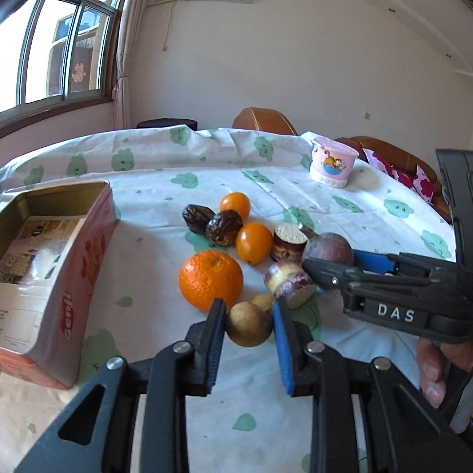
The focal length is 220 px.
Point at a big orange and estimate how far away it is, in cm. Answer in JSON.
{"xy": [210, 279], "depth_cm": 14.1}
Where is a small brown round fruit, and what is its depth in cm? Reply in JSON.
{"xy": [249, 328], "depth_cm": 10.3}
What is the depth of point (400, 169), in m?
2.271
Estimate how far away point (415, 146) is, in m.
2.438
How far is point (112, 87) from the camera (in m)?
1.443
